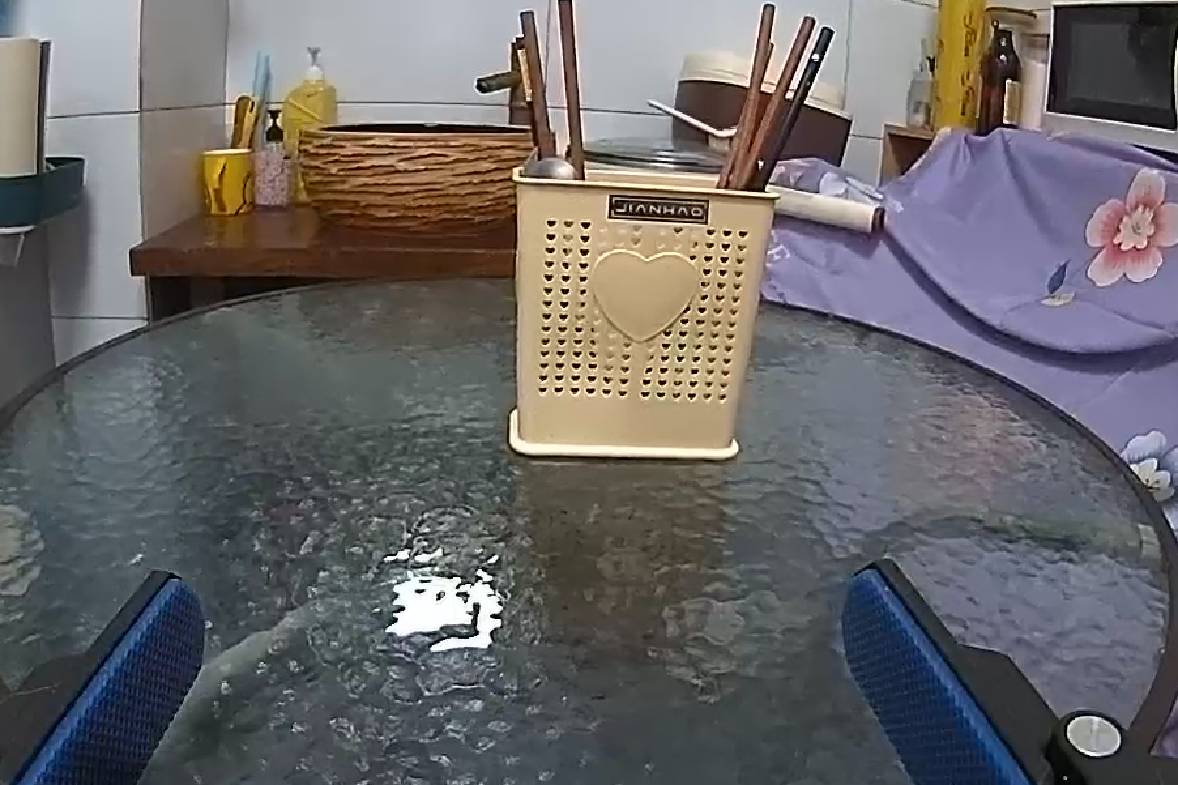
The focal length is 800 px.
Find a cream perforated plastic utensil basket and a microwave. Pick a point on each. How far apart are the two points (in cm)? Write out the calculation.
Cream perforated plastic utensil basket: at (639, 273), depth ≈ 41.9 cm
Microwave: at (1147, 67), depth ≈ 83.6 cm
Gap across the image ≈ 89.5 cm
Depth gap = 83.6 − 41.9 = 41.7 cm
Straight-line distance = √(gap across the image² + depth gap²) = √(89.5² + 41.7²) = 98.7 cm
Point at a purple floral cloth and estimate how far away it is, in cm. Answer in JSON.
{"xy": [1096, 256], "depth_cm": 83.2}
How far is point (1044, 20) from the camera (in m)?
1.092
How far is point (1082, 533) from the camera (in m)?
0.366
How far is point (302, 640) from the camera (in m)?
0.285
